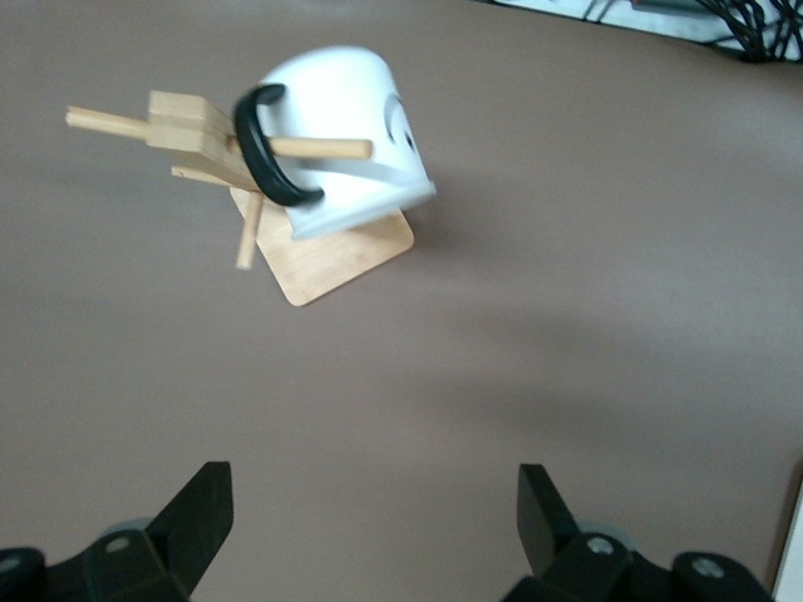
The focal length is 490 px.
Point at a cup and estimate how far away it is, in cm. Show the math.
Position in the image: (330, 93)
Opposite edges: (295, 58), (359, 224)
Apparent span = √((359 - 295)² + (224 - 58)²) = 178 px
Real span ≈ 9.1 cm
Distance = focal length × real span / apparent span = 490 × 9.1 / 178 = 25.1 cm
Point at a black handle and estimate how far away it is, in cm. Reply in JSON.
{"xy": [271, 181], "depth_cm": 23.5}
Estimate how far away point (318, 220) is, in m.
0.264
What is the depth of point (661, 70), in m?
0.535
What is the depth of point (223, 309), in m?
0.567
